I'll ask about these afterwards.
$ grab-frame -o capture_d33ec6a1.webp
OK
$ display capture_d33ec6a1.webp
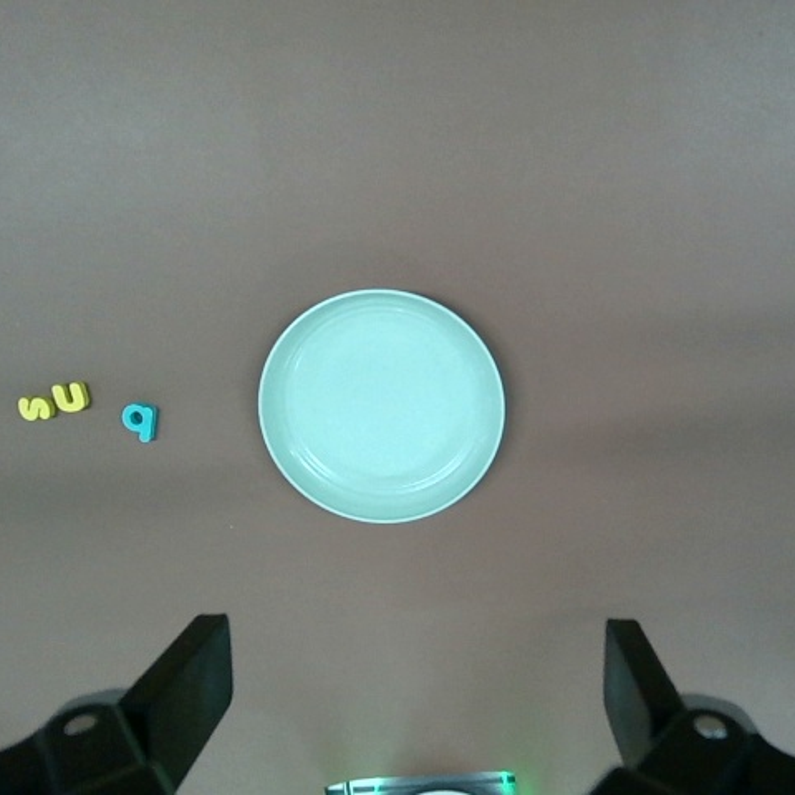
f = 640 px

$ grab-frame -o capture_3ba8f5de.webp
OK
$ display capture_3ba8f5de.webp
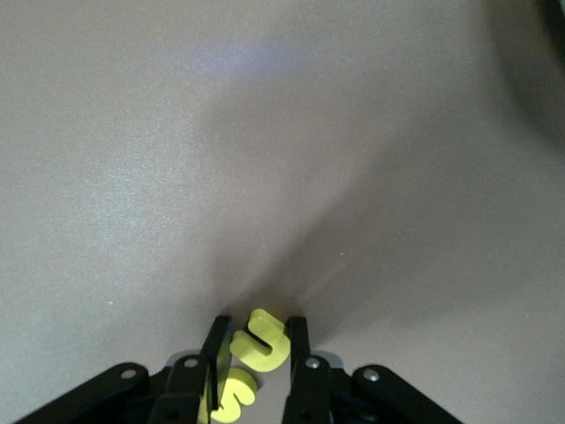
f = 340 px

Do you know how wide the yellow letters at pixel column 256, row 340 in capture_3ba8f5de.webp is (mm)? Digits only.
23
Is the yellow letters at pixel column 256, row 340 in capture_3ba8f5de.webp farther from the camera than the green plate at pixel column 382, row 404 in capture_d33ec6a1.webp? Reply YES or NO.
NO
